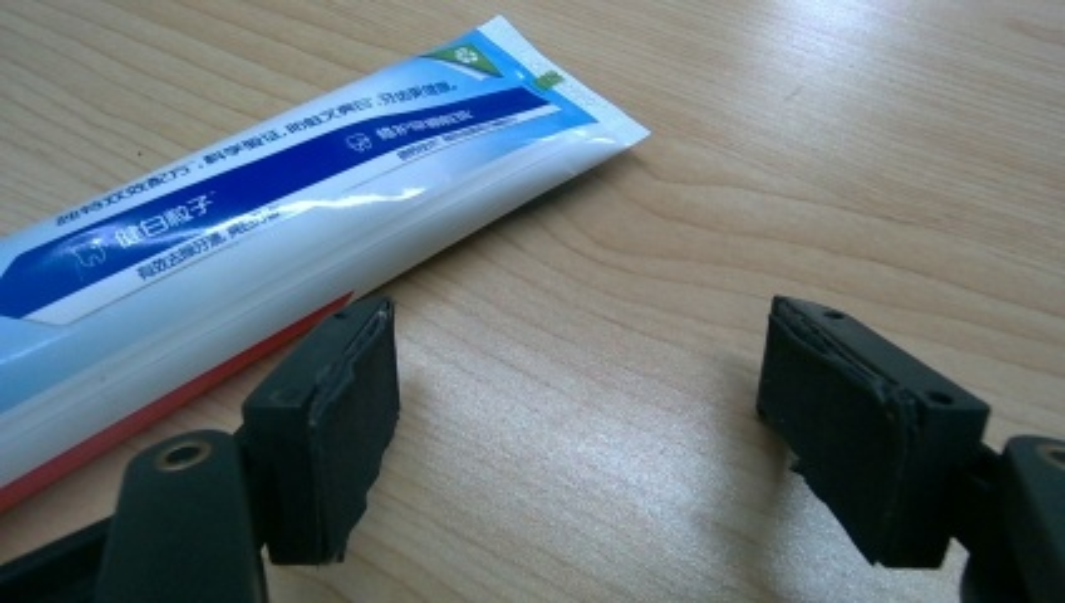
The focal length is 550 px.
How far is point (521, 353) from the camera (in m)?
0.112
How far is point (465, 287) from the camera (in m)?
0.120
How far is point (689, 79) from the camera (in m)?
0.152
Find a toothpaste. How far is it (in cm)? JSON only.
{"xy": [287, 212], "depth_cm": 9.7}
